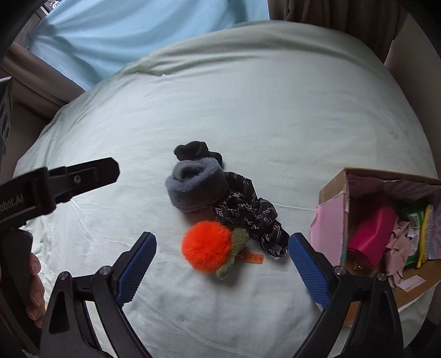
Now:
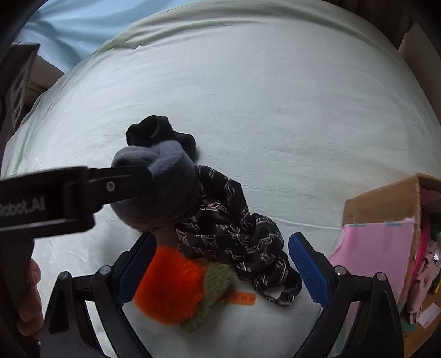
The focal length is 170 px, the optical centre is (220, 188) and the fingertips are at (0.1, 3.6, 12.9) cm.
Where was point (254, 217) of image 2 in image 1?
[259, 199]
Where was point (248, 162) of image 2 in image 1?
[255, 169]
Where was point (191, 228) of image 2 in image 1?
[223, 208]
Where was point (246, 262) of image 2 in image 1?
[256, 224]
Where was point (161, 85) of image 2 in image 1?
[192, 114]
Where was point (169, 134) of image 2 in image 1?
[206, 153]
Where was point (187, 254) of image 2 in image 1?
[222, 221]
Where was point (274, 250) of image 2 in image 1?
[271, 216]
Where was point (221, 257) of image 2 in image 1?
[241, 224]
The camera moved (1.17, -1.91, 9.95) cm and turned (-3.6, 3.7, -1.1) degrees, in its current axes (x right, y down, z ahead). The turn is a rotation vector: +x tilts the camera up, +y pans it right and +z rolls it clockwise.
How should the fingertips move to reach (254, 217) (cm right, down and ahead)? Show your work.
In image 1: (259, 199)
Lens distortion: small
Without the rotation = (259, 199) rotated by (3.6, -3.7, 1.1) degrees = (247, 189)
Disparity in y = 189 − 217 = -28 px
Pixels from centre = 189 − 188 = 1 px
Depth = (focal length × move down − pixels from centre × move ahead) ÷ disparity = (170 × (-1.91) − 1 × 9.95) ÷ (-28) = (-324.7 − 9.95) ÷ (-28) = -334.65 ÷ (-28) = 12.0 cm
Right of the camera = (x − centre x) × depth ÷ focal length = (254 − 220) × 12.0 ÷ 170 = 2.4 cm
Down from the camera = (y − centre y) × depth ÷ focal length = (217 − 188) × 12.0 ÷ 170 = 2.0 cm
Offset = (right, down, depth) − fingertips = (2.4, 2.0, 12.0) − (0.1, 3.6, 12.9) = (2.3, -1.6, -0.9) cm
If I closed now, would that point be between the fingertips? maybe
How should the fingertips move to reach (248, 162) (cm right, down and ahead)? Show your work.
In image 1: (255, 169)
Lens distortion: small
Without the rotation = (255, 169) rotated by (3.6, -3.7, 1.1) degrees = (244, 159)
Disparity in x = 244 − 248 = -4 px, too small to triangulate
Depth ≈ 16.3 cm
Right of the camera = (x − centre x) × depth ÷ focal length = (248 − 220) × 16.3 ÷ 170 = 2.7 cm
Down from the camera = (y − centre y) × depth ÷ focal length = (162 − 188) × 16.3 ÷ 170 = -2.5 cm
Offset = (right, down, depth) − fingertips = (2.7, -2.5, 16.3) − (0.1, 3.6, 12.9) = (2.6, -6.1, 3.4) cm
If I closed now, would that point be between the fingertips? no
